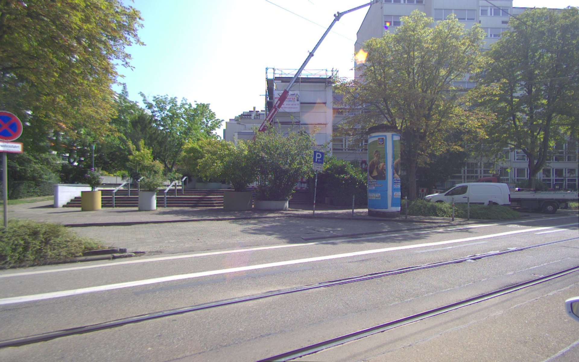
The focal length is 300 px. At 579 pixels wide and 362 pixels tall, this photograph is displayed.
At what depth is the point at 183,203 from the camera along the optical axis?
18368mm

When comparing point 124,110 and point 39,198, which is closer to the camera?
point 39,198

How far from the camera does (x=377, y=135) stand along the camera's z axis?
14.0 metres

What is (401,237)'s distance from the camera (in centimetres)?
930

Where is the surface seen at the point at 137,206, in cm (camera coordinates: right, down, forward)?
(-805, 117, 1556)

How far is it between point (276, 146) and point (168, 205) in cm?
757

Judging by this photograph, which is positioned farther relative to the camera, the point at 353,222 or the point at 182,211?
the point at 182,211

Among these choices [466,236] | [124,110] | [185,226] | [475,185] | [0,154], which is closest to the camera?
[466,236]

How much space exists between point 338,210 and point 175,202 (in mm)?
10023

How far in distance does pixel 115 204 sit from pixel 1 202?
6.84 m

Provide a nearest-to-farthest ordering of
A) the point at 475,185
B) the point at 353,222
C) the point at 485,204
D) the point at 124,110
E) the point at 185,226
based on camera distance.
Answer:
the point at 185,226
the point at 353,222
the point at 485,204
the point at 475,185
the point at 124,110

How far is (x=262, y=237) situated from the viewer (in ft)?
29.4

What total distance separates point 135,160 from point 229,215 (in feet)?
56.7

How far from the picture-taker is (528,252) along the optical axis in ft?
23.0

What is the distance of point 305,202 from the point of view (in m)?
21.2

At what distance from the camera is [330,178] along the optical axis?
19.0 metres

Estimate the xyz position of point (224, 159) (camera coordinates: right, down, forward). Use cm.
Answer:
(-367, -126, 1612)

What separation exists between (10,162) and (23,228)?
731 inches

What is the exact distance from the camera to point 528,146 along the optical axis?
898 inches

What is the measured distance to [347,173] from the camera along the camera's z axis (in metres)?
19.4

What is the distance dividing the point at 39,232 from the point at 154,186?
9.71 m

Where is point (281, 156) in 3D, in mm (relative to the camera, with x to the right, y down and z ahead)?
(-568, -1384, 15843)

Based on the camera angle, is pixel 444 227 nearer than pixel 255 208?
Yes
